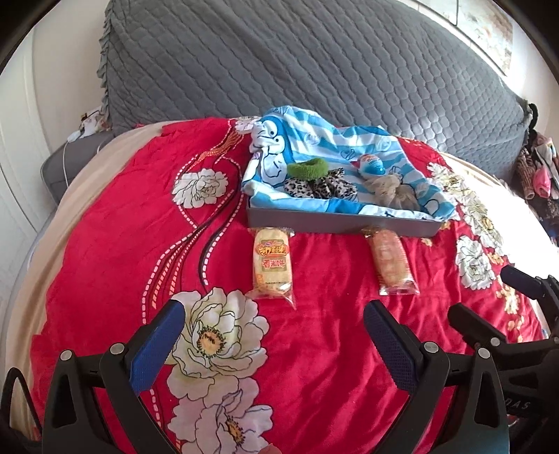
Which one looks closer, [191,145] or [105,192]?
[105,192]

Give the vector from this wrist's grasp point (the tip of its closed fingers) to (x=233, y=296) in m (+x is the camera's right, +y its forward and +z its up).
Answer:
(-0.045, 0.091, -0.026)

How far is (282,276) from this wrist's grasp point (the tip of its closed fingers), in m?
0.087

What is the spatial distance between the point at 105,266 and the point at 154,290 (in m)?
0.082

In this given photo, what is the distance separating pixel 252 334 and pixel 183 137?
42.0 centimetres

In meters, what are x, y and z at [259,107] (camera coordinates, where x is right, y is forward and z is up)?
(-0.051, 0.561, 0.396)

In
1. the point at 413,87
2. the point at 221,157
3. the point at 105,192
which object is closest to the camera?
the point at 105,192

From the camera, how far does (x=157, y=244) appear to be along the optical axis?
239 mm

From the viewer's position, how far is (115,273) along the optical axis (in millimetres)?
203

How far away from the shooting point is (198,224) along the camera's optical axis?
0.874 feet

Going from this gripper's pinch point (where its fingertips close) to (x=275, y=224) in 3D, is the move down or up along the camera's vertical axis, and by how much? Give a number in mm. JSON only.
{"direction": "up", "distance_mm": 54}

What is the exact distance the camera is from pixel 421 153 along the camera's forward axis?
465 mm

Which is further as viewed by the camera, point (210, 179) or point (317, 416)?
point (210, 179)

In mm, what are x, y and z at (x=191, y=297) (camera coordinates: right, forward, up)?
(-89, 210, -62)

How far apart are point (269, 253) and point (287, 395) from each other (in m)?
0.146

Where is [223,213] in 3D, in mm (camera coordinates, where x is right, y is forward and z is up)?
(-72, 291, 36)

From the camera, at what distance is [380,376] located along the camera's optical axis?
161 millimetres

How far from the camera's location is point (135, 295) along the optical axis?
0.193 meters

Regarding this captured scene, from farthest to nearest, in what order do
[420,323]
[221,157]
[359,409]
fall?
[221,157], [420,323], [359,409]

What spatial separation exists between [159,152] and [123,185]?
11.1 cm

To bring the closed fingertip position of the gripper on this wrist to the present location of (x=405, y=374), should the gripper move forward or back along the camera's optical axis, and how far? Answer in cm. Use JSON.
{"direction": "back", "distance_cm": 7.1}

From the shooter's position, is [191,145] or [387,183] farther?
[191,145]

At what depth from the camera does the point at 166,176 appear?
312mm

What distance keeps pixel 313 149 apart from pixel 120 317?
0.428 metres

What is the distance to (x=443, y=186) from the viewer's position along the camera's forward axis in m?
0.376

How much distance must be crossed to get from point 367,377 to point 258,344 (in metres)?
0.113

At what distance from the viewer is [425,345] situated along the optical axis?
0.064 meters
